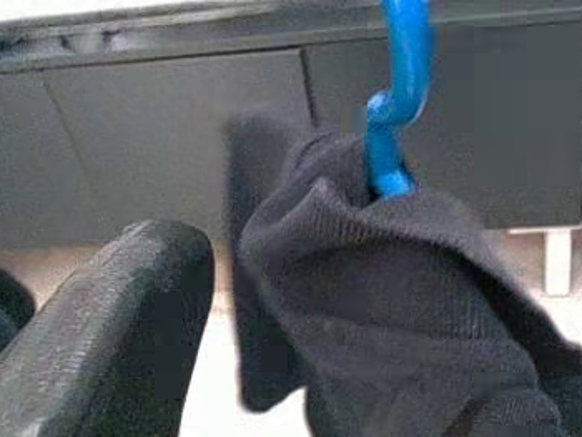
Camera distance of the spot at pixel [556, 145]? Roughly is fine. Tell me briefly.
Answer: Close to 88 cm.
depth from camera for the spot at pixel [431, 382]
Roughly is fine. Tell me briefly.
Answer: The depth is 13 cm.
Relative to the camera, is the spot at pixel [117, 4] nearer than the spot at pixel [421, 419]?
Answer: No
